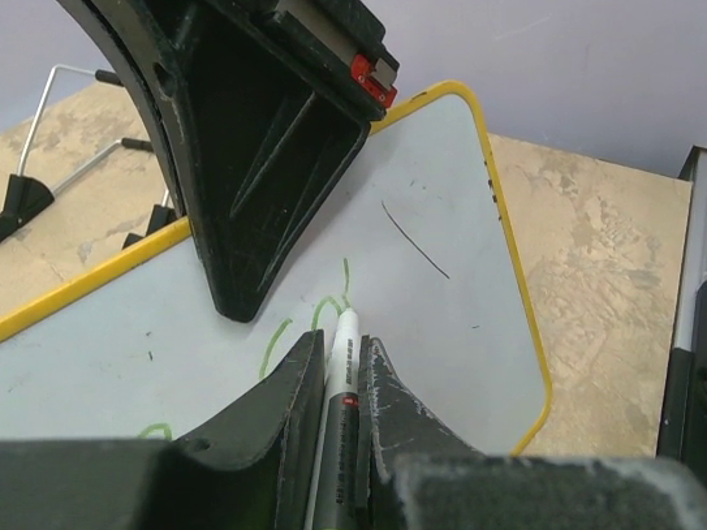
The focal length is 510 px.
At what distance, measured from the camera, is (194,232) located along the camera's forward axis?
0.160 meters

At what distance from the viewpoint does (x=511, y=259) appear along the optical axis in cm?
26.8

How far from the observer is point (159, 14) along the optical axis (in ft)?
0.429

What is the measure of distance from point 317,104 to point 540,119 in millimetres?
456

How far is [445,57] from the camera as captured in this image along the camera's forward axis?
0.554 m

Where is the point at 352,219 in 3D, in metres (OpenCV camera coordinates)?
(0.000, -0.018, 0.202)

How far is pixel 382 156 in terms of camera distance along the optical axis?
0.681ft

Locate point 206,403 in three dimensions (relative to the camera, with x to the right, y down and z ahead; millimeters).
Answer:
(-50, 47, 175)

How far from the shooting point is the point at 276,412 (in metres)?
0.089

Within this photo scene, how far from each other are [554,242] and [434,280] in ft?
0.748

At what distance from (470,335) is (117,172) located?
0.419 m

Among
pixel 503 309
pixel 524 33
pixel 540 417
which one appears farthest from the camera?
pixel 524 33

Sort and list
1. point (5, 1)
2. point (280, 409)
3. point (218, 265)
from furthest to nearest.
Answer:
1. point (5, 1)
2. point (218, 265)
3. point (280, 409)

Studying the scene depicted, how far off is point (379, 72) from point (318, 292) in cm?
8.4

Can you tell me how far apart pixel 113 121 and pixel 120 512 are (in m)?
0.632

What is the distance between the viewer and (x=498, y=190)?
255mm

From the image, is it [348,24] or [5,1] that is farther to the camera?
[5,1]

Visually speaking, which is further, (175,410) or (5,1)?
(5,1)

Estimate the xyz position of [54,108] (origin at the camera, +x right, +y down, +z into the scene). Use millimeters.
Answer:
(-357, -187, 613)

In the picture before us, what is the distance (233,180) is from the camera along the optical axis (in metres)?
0.158

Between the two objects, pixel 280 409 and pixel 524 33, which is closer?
pixel 280 409

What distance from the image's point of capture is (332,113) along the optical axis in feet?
0.541

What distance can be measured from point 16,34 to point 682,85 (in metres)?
0.717
